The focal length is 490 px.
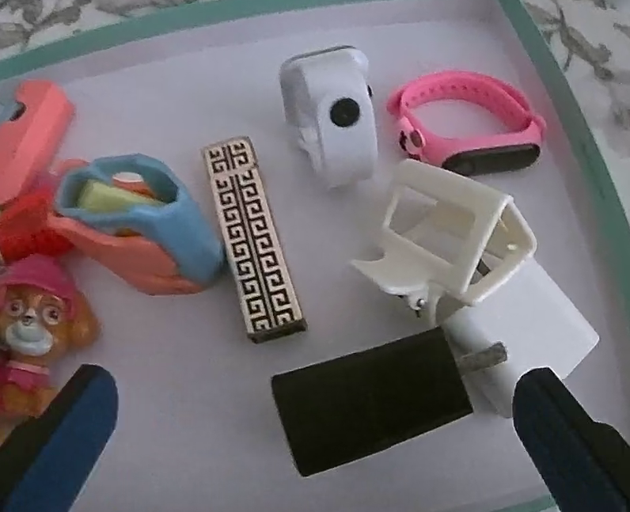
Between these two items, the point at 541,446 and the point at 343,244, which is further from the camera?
the point at 343,244

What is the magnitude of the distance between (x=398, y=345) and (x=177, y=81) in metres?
0.17

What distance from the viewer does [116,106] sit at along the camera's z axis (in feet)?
0.72

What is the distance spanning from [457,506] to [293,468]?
6.0cm

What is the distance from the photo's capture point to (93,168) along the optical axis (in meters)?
0.13

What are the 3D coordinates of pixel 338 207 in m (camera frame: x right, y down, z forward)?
(0.009, -0.019, 0.193)

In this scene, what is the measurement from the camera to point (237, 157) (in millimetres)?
186

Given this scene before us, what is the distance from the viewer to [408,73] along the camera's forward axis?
0.709ft

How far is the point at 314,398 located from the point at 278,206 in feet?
0.30

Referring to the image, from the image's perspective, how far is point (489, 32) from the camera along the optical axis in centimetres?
22.4

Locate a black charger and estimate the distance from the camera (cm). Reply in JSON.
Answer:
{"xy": [370, 415], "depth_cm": 12.3}

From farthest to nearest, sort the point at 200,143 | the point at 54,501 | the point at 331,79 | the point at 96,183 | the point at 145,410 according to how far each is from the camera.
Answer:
the point at 200,143 > the point at 145,410 > the point at 331,79 > the point at 96,183 > the point at 54,501

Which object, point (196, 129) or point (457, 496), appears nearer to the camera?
point (457, 496)

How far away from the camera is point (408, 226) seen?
7.04 inches

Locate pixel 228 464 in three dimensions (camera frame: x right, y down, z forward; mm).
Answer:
(-31, 75, 161)

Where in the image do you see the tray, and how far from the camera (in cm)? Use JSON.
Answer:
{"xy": [573, 116], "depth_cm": 18.0}

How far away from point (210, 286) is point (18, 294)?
7.4cm

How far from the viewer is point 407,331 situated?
17.5 cm

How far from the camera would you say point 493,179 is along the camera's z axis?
194 millimetres
